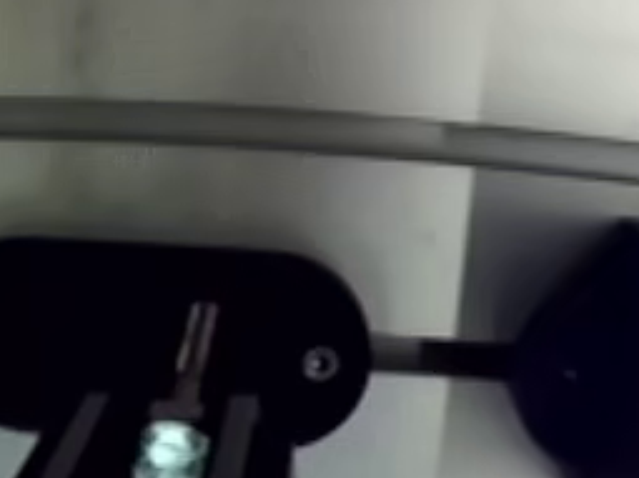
farther from viewpoint the surface at (221, 474) vs the surface at (36, 228) = The surface at (36, 228).
depth at the surface at (454, 434) = 9 inches.
viewer distance to the surface at (622, 469) = 8 inches.
closest between the surface at (372, 108) and the surface at (244, 429) = The surface at (244, 429).
the surface at (224, 131) depth estimate = 8 inches.
Distance (the surface at (36, 228), the surface at (224, 131)) = 2 inches.
distance the surface at (372, 108) to the surface at (221, 474) = 4 inches.
